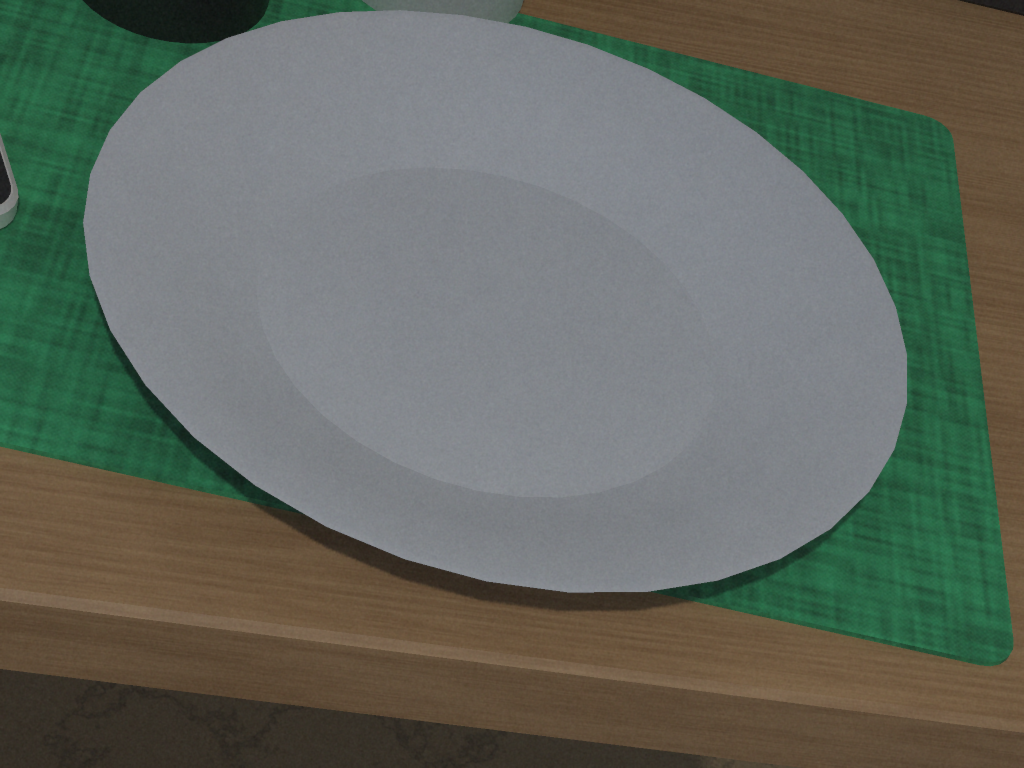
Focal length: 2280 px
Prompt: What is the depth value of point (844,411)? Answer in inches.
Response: 23.4 inches

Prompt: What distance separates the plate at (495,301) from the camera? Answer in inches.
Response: 24.1 inches

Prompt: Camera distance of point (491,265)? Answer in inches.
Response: 24.5 inches

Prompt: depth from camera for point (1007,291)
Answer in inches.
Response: 26.8 inches

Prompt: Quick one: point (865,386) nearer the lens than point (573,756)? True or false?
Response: true

